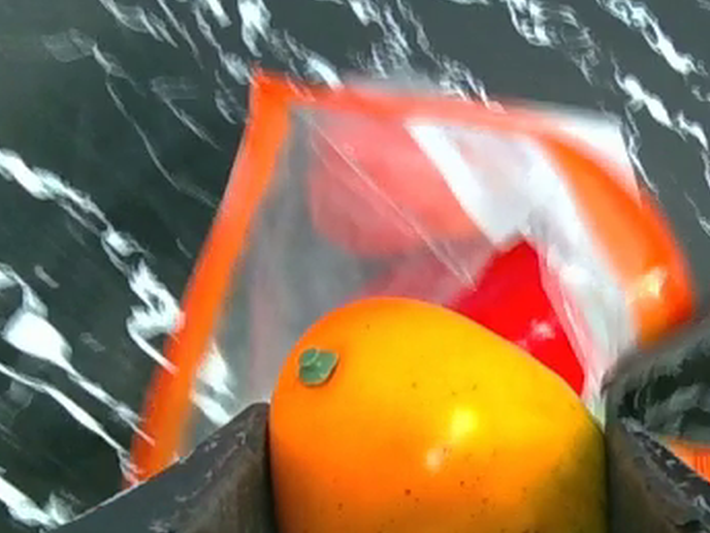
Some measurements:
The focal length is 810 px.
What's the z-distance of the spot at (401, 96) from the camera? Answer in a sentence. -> The spot at (401, 96) sits 366 millimeters from the camera.
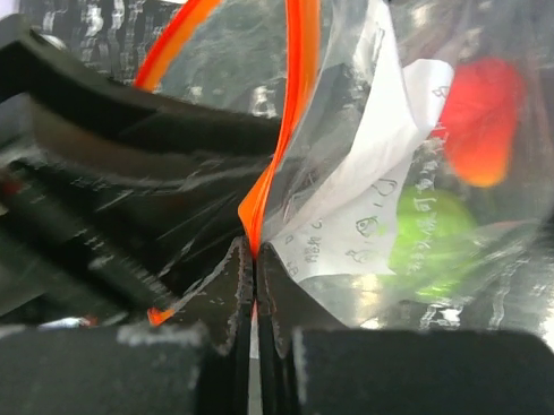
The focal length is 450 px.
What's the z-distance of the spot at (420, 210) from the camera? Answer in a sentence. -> The spot at (420, 210) sits 294 millimeters from the camera.
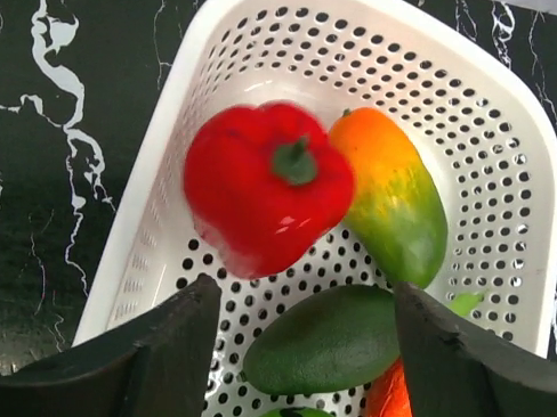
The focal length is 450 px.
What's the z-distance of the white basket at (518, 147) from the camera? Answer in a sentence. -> The white basket at (518, 147) sits 265 millimeters from the camera.
